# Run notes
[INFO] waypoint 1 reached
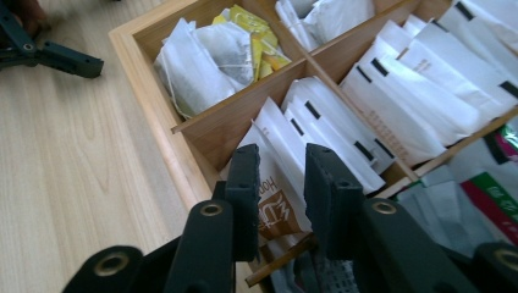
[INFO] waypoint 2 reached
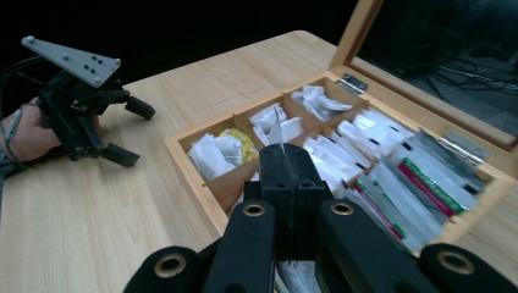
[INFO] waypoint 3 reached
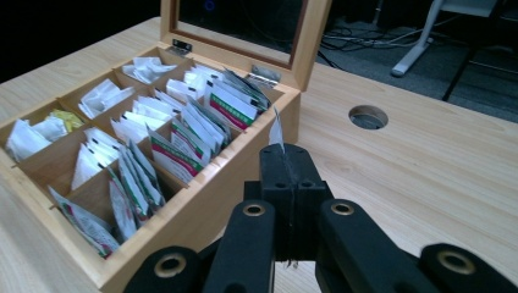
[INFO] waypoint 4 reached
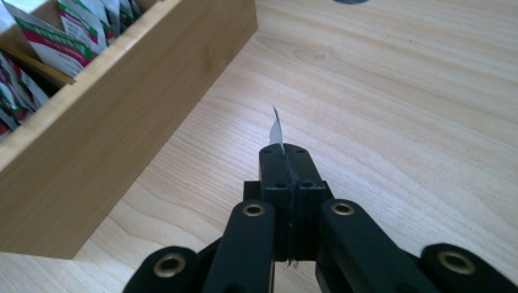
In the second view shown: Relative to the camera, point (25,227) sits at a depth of eleven inches.
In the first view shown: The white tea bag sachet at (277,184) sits five inches from the camera.
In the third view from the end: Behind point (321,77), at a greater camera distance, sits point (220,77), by six inches.
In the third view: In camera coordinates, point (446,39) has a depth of sixty-seven inches.
